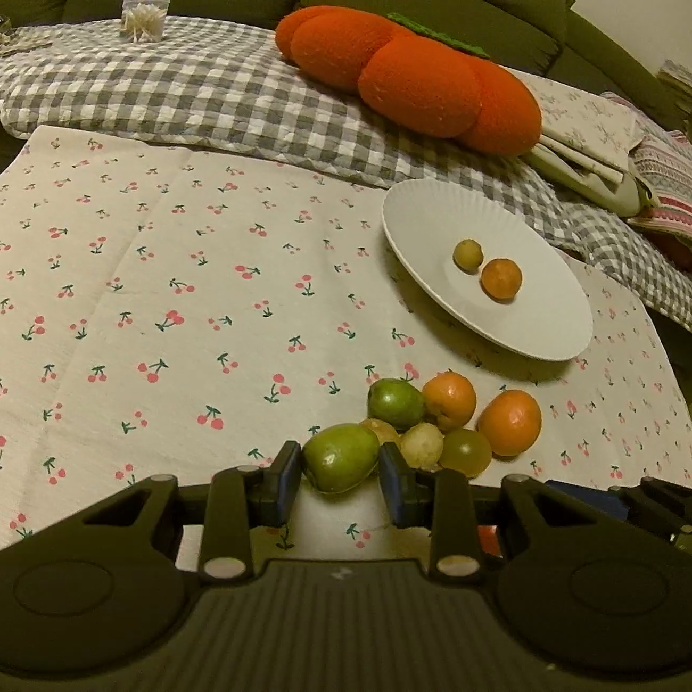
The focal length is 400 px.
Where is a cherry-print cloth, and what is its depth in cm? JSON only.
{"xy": [131, 311], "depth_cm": 21.8}
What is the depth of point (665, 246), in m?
0.571
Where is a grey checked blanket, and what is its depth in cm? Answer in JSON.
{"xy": [217, 85], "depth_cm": 32.3}
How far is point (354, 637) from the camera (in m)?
0.045
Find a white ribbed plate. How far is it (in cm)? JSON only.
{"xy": [427, 217], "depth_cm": 34.4}
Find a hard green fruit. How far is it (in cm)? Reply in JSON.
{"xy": [341, 455], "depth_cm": 14.9}
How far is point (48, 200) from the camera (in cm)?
24.4
